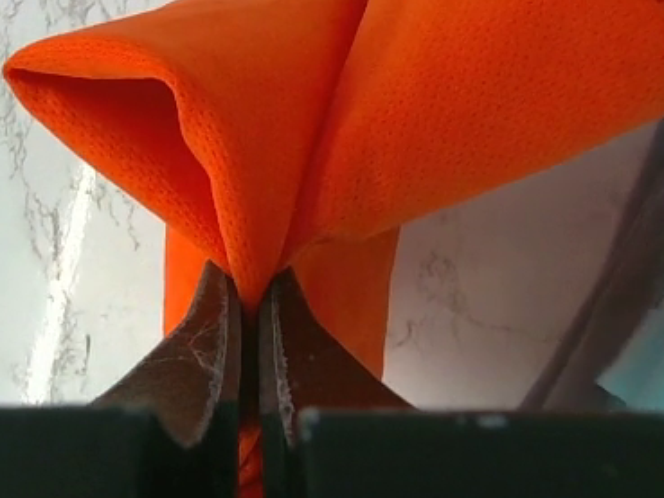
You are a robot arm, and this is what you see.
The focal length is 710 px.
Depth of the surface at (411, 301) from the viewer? 30.1 cm
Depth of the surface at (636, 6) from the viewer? 14.7 cm
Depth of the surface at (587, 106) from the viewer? 15.0 cm
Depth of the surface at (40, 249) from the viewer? 36.6 cm
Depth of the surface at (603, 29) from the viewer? 14.7 cm
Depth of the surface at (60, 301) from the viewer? 36.4 cm
